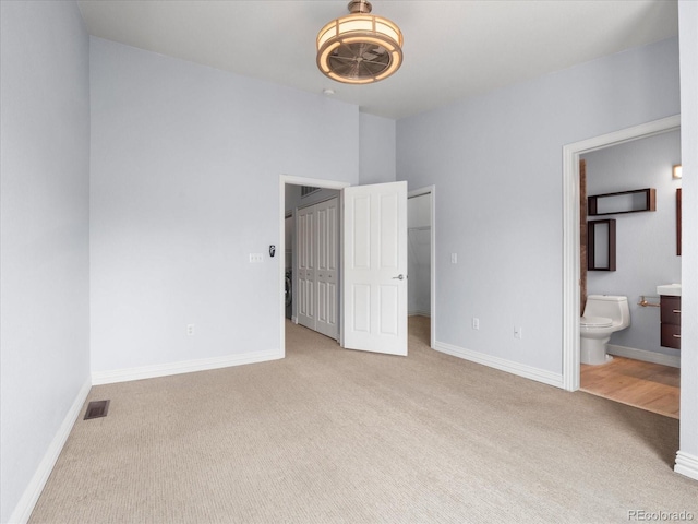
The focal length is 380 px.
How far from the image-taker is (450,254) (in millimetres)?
4453

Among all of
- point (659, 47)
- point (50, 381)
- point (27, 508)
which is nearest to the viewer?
point (27, 508)

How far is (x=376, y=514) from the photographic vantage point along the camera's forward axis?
1.68 metres

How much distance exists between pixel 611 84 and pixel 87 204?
446 cm

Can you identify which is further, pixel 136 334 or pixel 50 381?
pixel 136 334

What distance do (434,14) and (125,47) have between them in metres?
2.69

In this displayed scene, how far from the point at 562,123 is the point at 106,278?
4.26 meters

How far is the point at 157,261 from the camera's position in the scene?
3.56 meters

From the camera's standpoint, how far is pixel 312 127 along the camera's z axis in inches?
172

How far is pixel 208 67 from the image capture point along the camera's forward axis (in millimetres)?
3789

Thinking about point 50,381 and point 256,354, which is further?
point 256,354

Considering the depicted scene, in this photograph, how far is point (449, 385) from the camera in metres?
3.37

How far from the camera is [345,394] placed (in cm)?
313

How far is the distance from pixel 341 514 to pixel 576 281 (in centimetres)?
279

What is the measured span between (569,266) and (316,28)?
292 cm

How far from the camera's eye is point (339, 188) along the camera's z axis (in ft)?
15.2

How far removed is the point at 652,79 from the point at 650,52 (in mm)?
218

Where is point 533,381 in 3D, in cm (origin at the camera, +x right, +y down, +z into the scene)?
(172, 111, 356)

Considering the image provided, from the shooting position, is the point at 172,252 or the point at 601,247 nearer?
the point at 172,252

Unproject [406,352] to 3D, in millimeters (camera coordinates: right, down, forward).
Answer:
(644, 1013, 4312)

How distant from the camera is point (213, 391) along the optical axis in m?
3.19

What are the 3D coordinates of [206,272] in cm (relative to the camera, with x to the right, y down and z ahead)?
(-141, 10, 378)

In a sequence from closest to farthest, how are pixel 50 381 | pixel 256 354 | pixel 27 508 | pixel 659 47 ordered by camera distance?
pixel 27 508 < pixel 50 381 < pixel 659 47 < pixel 256 354
